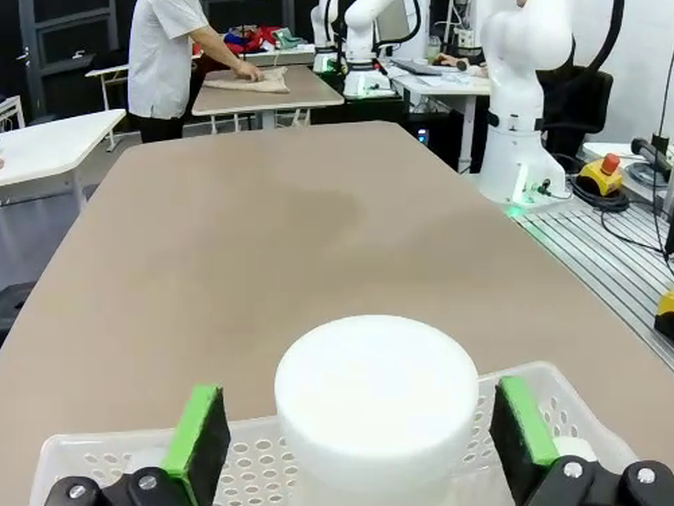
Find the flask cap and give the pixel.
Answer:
(376, 390)

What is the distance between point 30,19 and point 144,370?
526.8cm

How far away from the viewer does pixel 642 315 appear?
0.62 metres

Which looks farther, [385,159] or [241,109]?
[241,109]

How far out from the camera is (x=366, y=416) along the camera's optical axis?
112 mm

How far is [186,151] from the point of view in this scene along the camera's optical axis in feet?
2.97

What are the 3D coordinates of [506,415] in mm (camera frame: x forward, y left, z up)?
(132, -50, -48)

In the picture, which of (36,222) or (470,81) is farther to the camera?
(36,222)

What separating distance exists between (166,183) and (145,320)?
38.4 cm

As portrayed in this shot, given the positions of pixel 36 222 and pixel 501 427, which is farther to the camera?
pixel 36 222

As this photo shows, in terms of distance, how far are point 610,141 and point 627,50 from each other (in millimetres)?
644

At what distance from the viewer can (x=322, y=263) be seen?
514mm

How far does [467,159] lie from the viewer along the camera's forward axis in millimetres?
2175

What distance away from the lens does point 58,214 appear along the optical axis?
3138mm

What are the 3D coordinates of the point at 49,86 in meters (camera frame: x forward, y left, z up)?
(4.330, 3.066, 1.755)

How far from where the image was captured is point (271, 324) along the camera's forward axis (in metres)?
0.42

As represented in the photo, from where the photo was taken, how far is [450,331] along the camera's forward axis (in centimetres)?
40.7

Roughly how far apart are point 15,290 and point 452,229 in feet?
4.58
